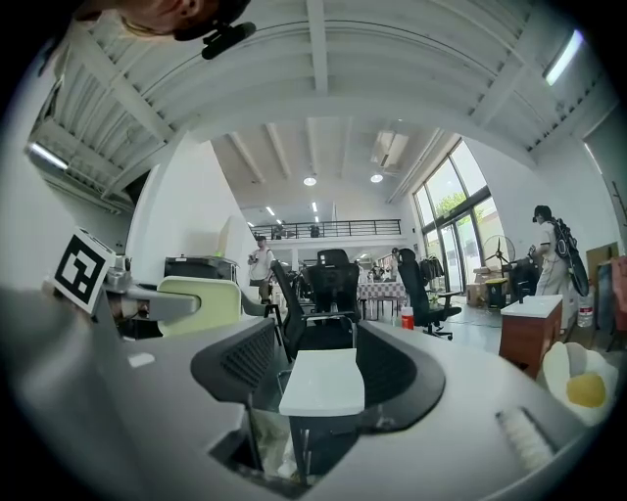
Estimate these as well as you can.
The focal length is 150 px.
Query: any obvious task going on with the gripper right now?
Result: None obvious, gripper looks empty
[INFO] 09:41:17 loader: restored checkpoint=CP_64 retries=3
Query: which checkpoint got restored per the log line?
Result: CP_64
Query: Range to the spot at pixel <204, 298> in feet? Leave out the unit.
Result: 0.6
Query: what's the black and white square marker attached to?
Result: A grey arm-like part on the left
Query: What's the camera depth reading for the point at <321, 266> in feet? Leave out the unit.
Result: 4.5
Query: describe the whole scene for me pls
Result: A fisheye view of a bright, white-walled workshop or office with a high beamed ceiling and an upper level with a railing at the back. Black office chairs and a pale green chair stand around the middle, with tall windows and a fan on the right. A couple of people are standing in the room, and part of another person's head shows at the top edge.
